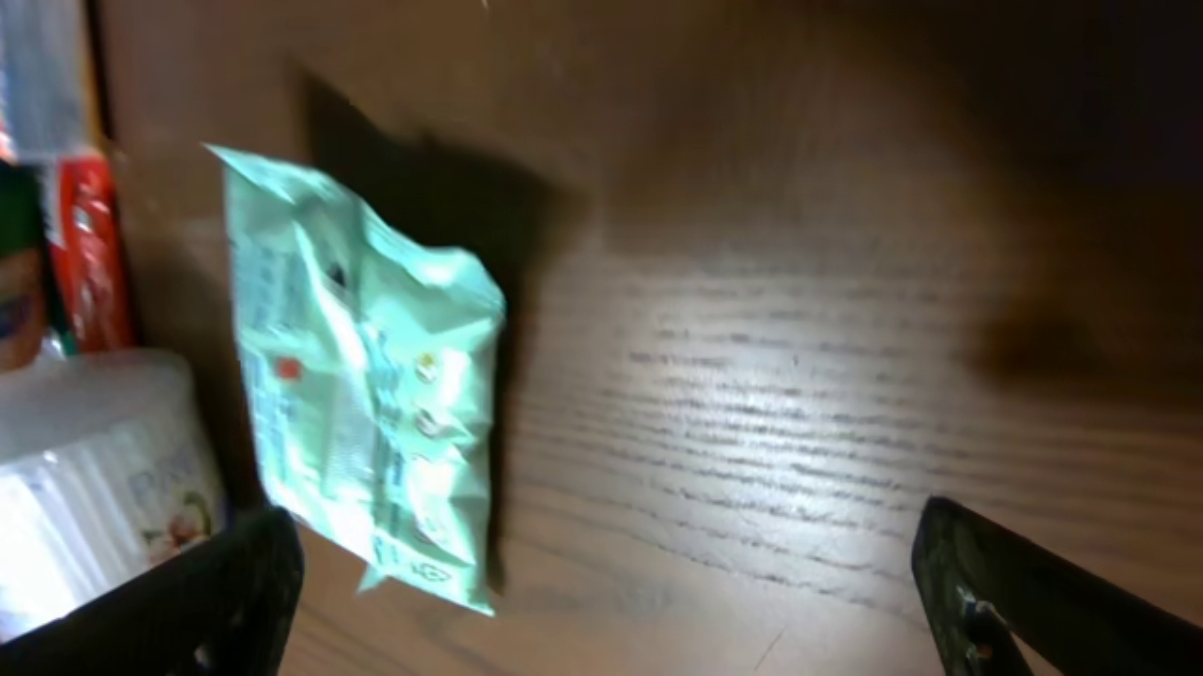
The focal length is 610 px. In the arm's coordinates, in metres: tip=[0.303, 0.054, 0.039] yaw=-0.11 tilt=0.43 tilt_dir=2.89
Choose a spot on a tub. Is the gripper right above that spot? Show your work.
Tub: at (85, 491)
Where the gripper would land: (696, 408)
Gap right in the picture ≈ -0.172 m
Gap up in the picture ≈ -0.043 m
Picture right, in the arm's axes = (cos(yaw), sin(yaw)) = (cos(-0.11), sin(-0.11)) = (0.994, -0.110)
Picture up, in the arm's axes = (-sin(yaw), cos(yaw)) = (0.110, 0.994)
Move = gap right * picture right + gap up * picture up = -0.172 * (0.994, -0.110) + (-0.043) * (0.110, 0.994) = (-0.176, -0.024) m
Goal = tip + move = (0.303, 0.054) + (-0.176, -0.024) = (0.127, 0.030) m
Length of the move = sqrt((-0.176)^2 + (-0.024)^2) = 0.178 m
Lined up (within 0.02 m)? 0.178 >= 0.02, so no
